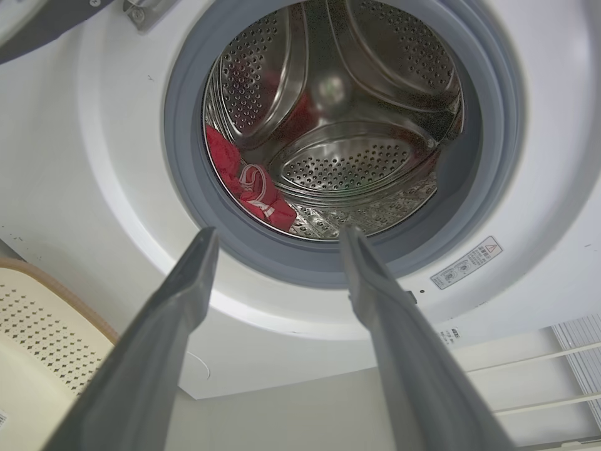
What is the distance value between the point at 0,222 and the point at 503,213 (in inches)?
24.46

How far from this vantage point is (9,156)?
1.084 feet

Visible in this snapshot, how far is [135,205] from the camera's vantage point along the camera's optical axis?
370 millimetres

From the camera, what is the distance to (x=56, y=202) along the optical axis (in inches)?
14.11

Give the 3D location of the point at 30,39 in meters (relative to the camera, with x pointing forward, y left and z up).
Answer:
(0.199, 0.191, 0.132)

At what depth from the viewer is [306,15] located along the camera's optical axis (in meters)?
0.556

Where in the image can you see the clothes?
(236,181)

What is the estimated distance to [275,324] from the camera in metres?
0.440

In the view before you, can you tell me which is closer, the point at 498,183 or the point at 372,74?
the point at 498,183

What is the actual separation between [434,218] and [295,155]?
0.423m

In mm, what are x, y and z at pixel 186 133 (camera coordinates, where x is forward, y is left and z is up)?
(315, 120, 96)

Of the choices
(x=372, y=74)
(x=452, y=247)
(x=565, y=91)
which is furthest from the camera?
(x=372, y=74)

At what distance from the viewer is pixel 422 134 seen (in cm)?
66.7

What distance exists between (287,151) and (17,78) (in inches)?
19.74

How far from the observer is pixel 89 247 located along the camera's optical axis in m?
0.395

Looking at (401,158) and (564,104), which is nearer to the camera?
(564,104)

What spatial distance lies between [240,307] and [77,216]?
0.788ft

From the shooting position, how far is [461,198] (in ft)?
1.080
